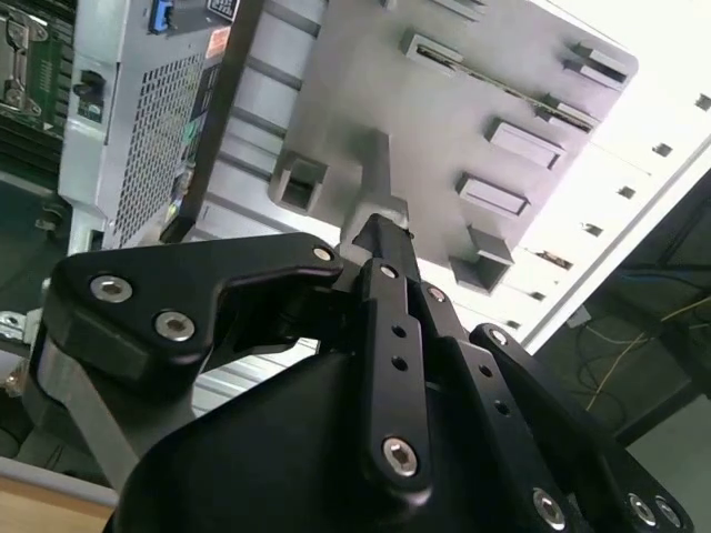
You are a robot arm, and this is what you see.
### What depth does the camera see pixel [530, 248] at? (in m)
0.40 m

### Pixel [243, 26]: more than 0.2 m from the lens or not? (yes/no)
yes

### Not the pixel distance, the real one: how far is pixel [520, 136] from pixel [473, 421]? (in m)
0.29 m

### In terms of depth, which comes first from the camera: pixel [473, 421] or pixel [704, 251]?
pixel [473, 421]

### What depth would a depth sensor at the camera report for pixel [520, 136]? (in m)
0.32 m

